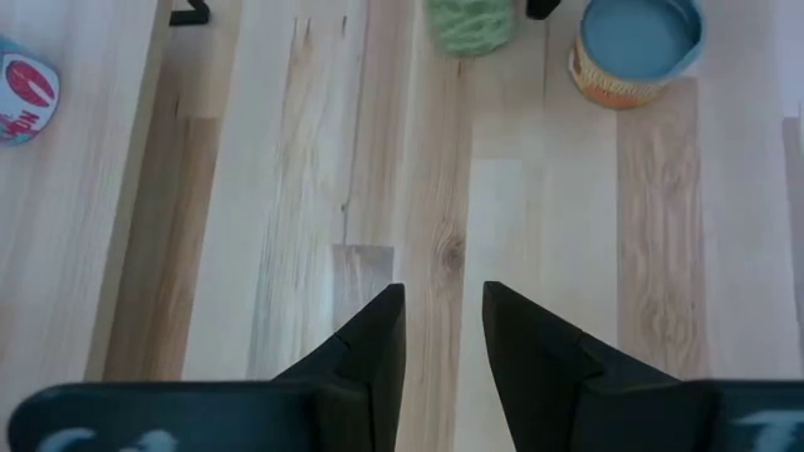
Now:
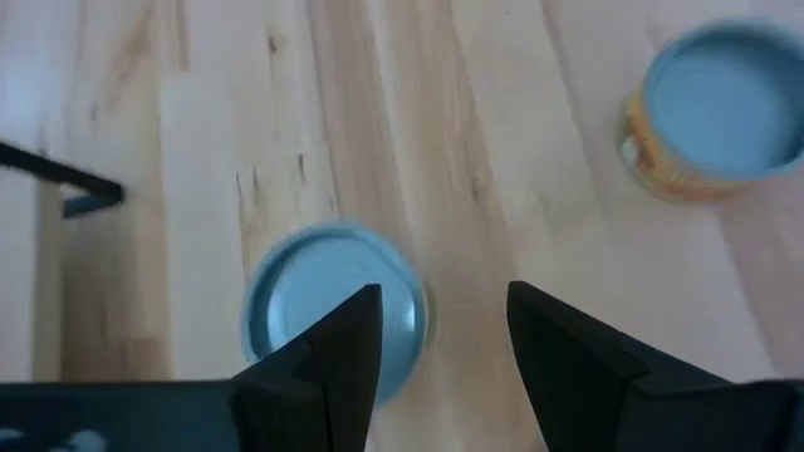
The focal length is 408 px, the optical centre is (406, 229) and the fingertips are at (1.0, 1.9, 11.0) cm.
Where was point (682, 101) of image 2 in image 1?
[609, 28]
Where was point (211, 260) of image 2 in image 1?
[264, 78]
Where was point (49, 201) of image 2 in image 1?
[165, 8]
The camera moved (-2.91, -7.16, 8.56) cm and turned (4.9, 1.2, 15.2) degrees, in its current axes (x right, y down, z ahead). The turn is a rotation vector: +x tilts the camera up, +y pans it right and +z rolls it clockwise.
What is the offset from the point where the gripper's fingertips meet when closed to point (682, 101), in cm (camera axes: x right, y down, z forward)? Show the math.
Match in image 1: (609, 28)
Lens distortion: small
Without the rotation = (609, 28) rotated by (-4.9, -1.2, -15.2) degrees = (538, 29)
Disparity in x = 538 - 682 = -144 px
Pixels from centre = 538 - 406 = 132 px
Depth = (focal length · move right - pixels from centre · move ahead) / disparity = (408 · (-2.91) - 132 · 8.56) / (-144) = (-1187.28 - 1129.92) / (-144) = -2317.2 / (-144) = 16.1 cm
Right of the camera ≈ 11.1 cm
Down from the camera ≈ -5.1 cm
Offset = (right, down, depth) - fingertips = (11.1, -5.1, 16.1) - (1.0, 1.9, 11.0) = (10.1, -7.0, 5.1) cm
Between the fingers? no
